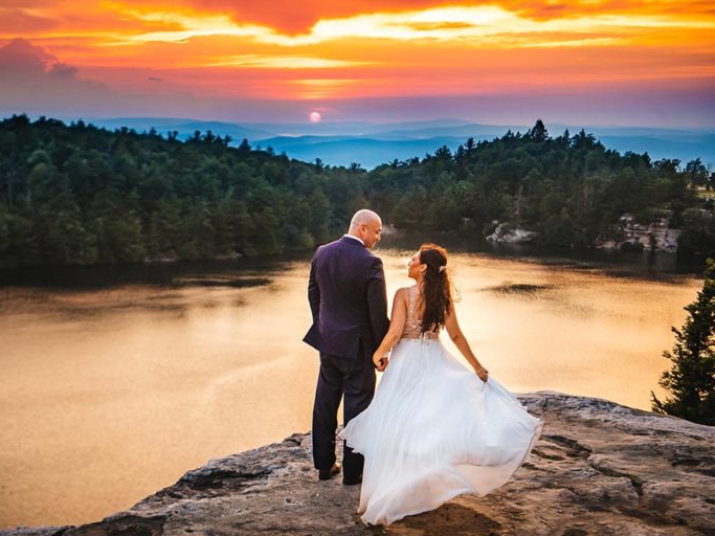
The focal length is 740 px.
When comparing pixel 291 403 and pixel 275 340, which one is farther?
pixel 275 340

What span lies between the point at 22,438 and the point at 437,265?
19.4 meters

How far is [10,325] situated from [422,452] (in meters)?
35.1

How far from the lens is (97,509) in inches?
625

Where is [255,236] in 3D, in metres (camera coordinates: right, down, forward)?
(-8.90, -2.80, 64.37)

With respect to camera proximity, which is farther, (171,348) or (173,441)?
(171,348)

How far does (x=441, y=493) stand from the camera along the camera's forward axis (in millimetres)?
4132

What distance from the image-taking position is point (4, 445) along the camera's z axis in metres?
19.7

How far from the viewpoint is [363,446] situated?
14.4ft

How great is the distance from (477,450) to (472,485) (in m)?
0.20

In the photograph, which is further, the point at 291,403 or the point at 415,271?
the point at 291,403

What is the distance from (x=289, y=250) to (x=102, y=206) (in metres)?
16.7

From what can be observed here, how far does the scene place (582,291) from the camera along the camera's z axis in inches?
1821

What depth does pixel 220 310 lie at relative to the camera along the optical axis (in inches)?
1562

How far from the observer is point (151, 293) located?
147 feet

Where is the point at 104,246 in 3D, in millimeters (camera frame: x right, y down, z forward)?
(-19602, -1660, 56681)

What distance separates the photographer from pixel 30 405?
76.6 ft

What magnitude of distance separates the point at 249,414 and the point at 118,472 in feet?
15.4

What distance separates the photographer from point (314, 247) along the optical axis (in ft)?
229

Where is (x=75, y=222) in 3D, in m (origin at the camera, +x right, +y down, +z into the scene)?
(-21.53, -3.48, 55.96)

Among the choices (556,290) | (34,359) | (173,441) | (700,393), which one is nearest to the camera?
(700,393)

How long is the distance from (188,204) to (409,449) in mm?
63890

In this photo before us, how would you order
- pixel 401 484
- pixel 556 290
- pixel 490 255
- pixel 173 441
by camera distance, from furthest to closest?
pixel 490 255, pixel 556 290, pixel 173 441, pixel 401 484
